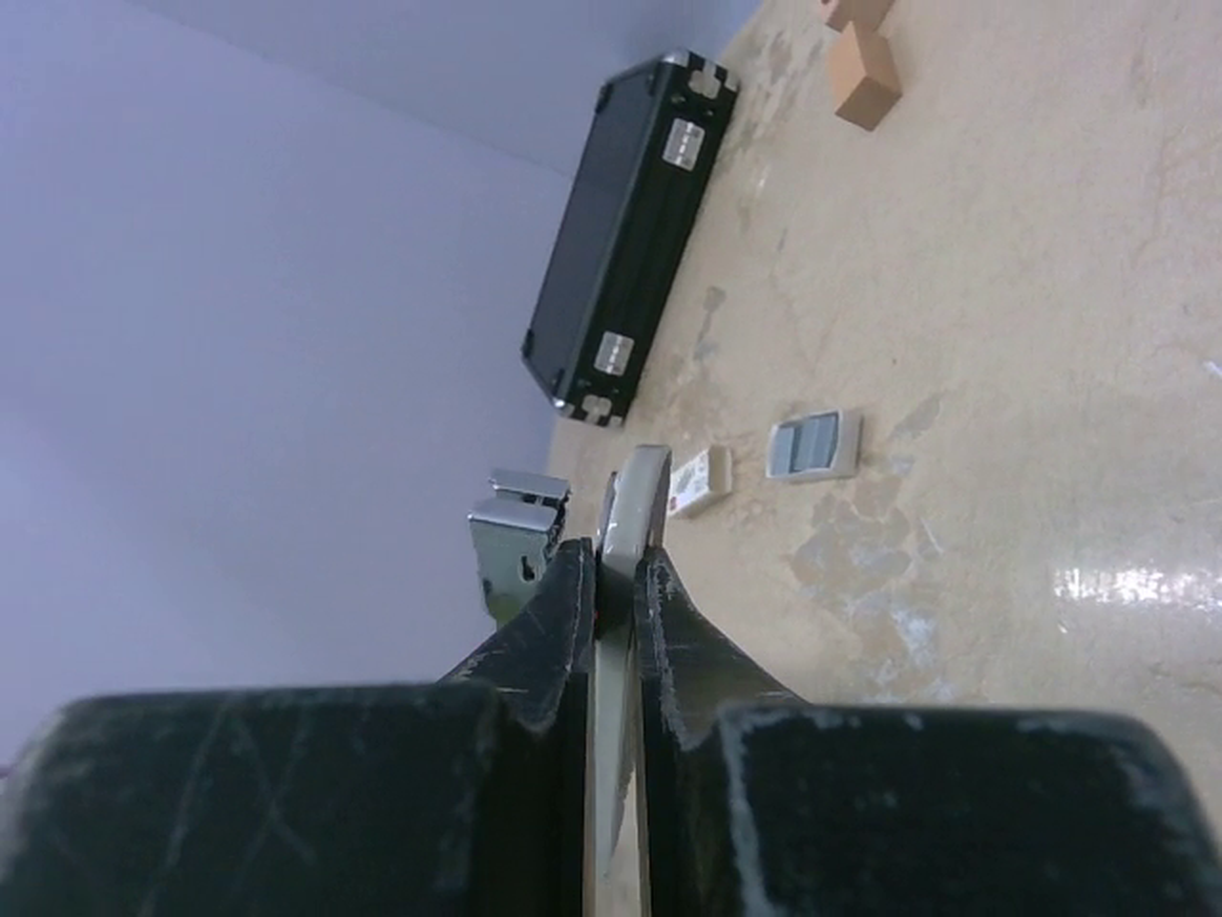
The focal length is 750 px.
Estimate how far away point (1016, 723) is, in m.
0.033
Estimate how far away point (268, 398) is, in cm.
76.6
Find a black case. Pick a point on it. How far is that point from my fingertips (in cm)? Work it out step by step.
Where the fingertips would meet: at (619, 560), depth ≈ 14.9 cm
Black case: at (659, 125), depth ≈ 56.2 cm
Ahead = object depth − fingertip depth = 56.2 − 14.9 = 41.3 cm
Right of the fingertips ≈ 2.7 cm
Down from the fingertips ≈ -27.7 cm
Distance = √(ahead² + right² + down²) = √(41.3² + 2.7² + (-27.7)²) = 49.8 cm
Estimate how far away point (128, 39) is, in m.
0.739
